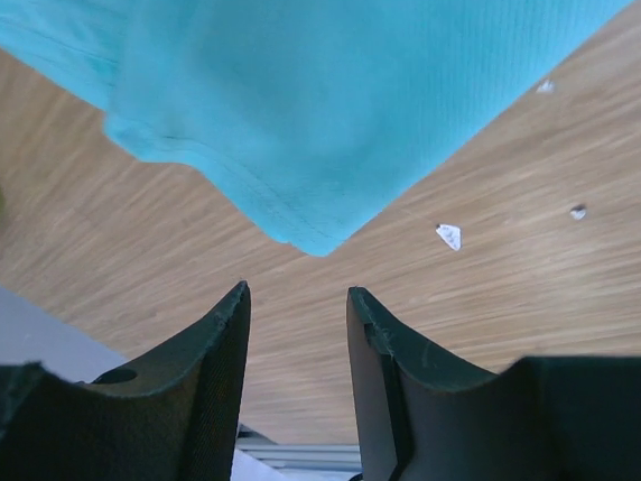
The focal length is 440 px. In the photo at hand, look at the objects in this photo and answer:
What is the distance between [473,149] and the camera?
0.150m

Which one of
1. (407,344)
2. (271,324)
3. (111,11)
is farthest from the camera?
(271,324)

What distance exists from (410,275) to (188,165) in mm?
113

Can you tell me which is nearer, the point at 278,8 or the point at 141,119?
the point at 278,8

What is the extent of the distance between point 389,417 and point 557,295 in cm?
15.3

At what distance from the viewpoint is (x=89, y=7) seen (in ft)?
0.468

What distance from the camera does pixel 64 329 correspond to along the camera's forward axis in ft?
1.453

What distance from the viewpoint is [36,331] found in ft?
1.395

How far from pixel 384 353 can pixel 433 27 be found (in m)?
0.089

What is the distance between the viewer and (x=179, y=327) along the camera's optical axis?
32.7 cm

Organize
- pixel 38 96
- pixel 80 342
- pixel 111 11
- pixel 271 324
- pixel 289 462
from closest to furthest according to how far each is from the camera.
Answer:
pixel 111 11 → pixel 38 96 → pixel 271 324 → pixel 80 342 → pixel 289 462

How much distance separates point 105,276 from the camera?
0.293m

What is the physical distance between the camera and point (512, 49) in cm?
11.6

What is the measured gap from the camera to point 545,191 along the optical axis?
0.155 meters

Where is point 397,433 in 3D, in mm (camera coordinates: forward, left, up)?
(69, -12, -30)

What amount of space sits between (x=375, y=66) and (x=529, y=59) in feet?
0.139

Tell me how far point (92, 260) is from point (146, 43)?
0.179 meters

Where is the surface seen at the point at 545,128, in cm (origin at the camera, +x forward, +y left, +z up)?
(13.7, -7.0, 3.5)

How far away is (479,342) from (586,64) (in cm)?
15.9

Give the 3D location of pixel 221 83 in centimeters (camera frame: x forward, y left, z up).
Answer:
(15.2, 3.5, 5.5)

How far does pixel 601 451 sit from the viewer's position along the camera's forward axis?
0.031 meters

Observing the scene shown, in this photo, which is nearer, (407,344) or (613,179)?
(407,344)

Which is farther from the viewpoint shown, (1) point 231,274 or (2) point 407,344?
(1) point 231,274
